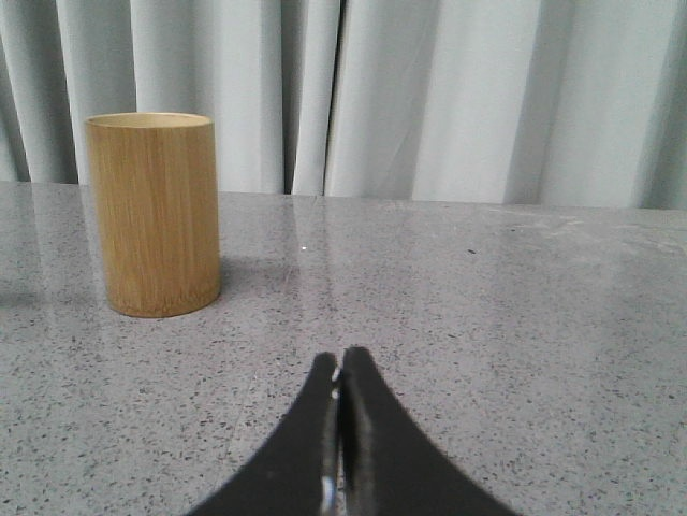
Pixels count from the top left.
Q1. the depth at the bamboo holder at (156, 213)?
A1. 13.2 inches

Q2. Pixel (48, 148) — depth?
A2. 27.5 inches

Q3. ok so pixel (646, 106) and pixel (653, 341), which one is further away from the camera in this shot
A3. pixel (646, 106)

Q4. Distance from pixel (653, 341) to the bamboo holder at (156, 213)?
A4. 13.3 inches

